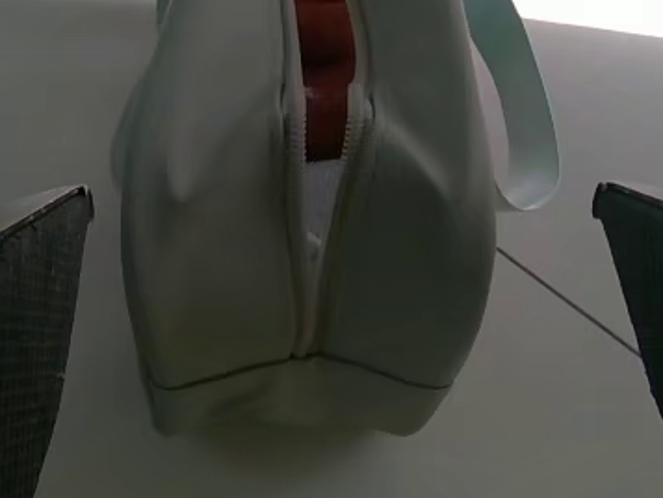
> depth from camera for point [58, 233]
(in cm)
8.9 centimeters
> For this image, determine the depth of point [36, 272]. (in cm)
8.0 centimeters
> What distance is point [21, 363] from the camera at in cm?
7.5 centimeters
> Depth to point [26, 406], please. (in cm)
7.6 centimeters
